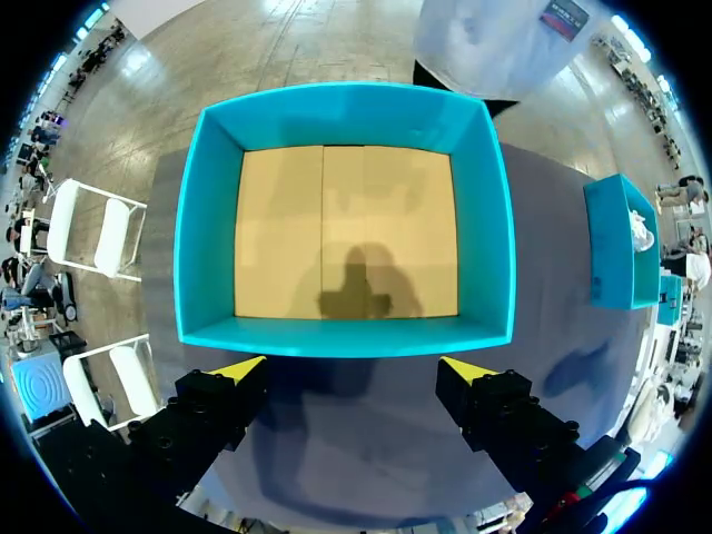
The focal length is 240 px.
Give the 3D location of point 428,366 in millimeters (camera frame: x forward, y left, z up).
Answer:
(347, -121, -152)

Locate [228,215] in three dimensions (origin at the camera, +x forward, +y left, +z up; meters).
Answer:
(0.319, 0.194, 0.088)

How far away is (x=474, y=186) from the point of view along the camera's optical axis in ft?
0.90

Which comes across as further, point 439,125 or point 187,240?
point 439,125

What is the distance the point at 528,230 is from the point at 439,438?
43.0 centimetres

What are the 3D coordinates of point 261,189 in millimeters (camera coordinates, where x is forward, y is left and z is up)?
(341, 148, 133)

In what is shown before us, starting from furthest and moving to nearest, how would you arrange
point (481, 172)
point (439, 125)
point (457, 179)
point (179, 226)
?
point (457, 179), point (439, 125), point (481, 172), point (179, 226)

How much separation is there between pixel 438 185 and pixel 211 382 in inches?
14.90

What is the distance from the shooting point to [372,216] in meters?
0.34

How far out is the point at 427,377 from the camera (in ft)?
1.14

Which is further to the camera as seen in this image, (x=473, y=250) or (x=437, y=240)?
(x=437, y=240)

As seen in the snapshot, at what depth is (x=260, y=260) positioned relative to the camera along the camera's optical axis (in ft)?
1.12

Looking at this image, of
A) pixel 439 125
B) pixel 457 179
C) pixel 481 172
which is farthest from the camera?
pixel 457 179

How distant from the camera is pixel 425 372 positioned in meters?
0.35

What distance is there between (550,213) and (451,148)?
0.26 metres

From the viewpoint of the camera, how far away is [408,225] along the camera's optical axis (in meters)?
0.34

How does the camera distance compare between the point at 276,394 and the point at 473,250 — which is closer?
the point at 473,250

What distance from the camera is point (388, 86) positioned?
20.9cm

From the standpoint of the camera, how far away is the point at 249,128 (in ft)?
0.91

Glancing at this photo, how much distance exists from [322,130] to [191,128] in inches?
53.03

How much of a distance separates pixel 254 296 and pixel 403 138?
1.108ft

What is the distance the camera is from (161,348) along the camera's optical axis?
1.143 feet

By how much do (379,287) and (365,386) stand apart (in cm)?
16.2
